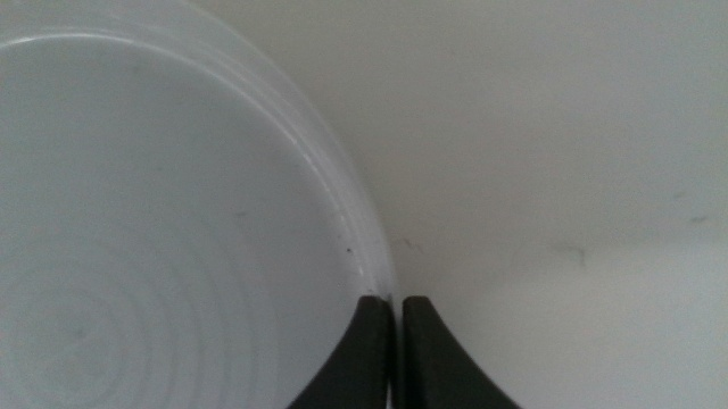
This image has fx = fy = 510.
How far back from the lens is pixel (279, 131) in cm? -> Roughly 13.7 cm
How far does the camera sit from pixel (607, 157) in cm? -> Roughly 13.7 cm
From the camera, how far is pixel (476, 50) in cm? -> Roughly 13.7 cm
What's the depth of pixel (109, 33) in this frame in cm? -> Roughly 14.0 cm
